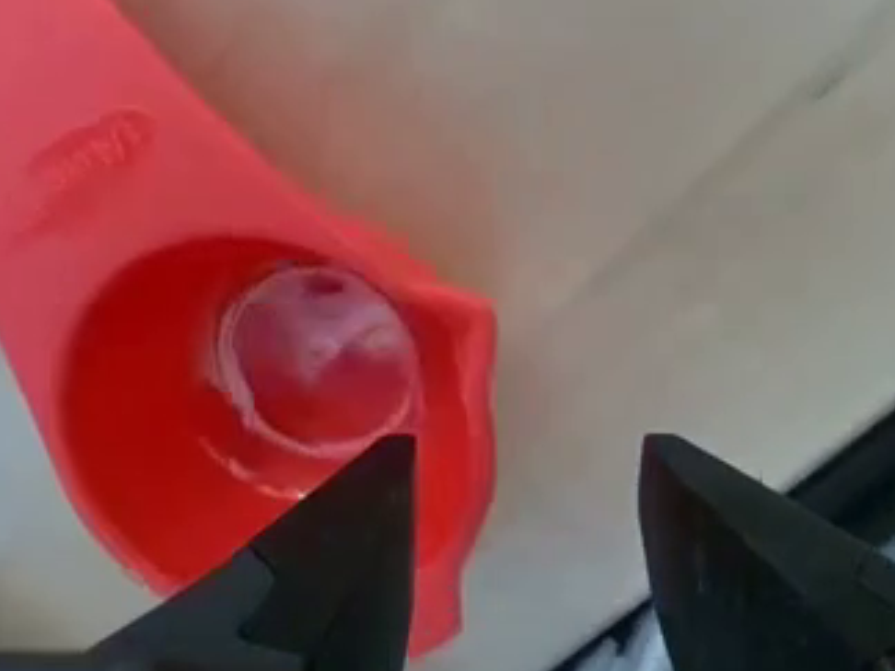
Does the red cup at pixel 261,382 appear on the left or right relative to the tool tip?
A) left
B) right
A
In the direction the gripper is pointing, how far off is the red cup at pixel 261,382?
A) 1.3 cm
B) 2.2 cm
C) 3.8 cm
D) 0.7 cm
C
